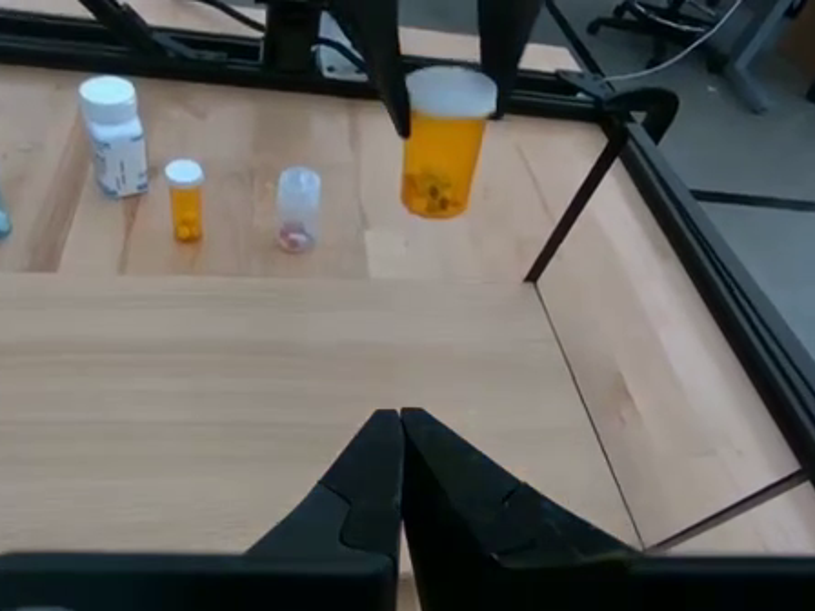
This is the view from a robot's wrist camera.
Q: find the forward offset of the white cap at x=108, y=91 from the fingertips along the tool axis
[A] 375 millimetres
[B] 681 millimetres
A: [A] 375 millimetres
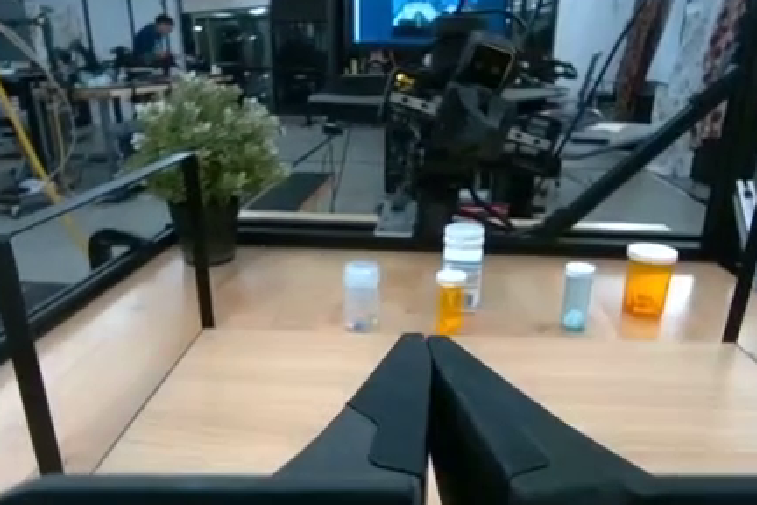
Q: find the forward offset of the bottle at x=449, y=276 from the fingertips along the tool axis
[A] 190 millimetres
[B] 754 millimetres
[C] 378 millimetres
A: [C] 378 millimetres
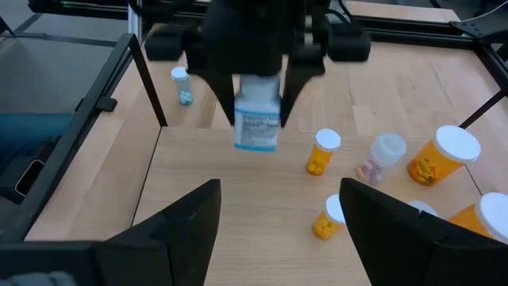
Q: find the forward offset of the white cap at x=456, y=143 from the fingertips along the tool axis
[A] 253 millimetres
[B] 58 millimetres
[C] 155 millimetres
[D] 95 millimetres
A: [C] 155 millimetres
